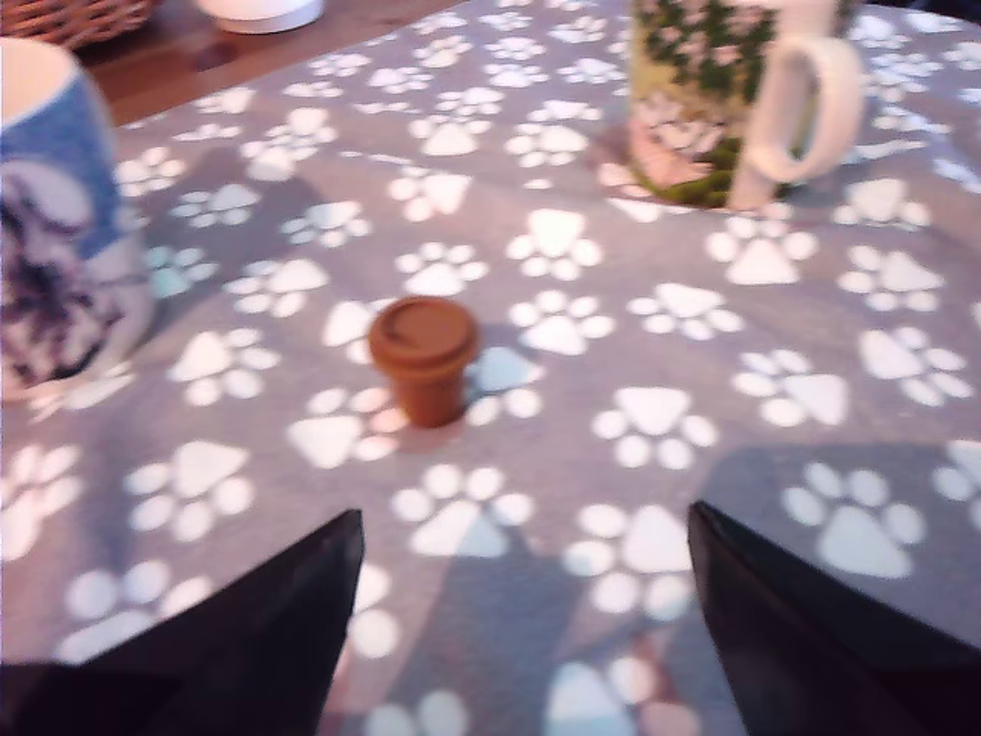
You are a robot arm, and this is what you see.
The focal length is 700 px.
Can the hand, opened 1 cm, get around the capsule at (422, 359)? no
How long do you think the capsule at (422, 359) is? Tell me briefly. That's around 4 cm.
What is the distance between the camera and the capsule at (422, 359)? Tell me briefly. It's about 17 cm away.
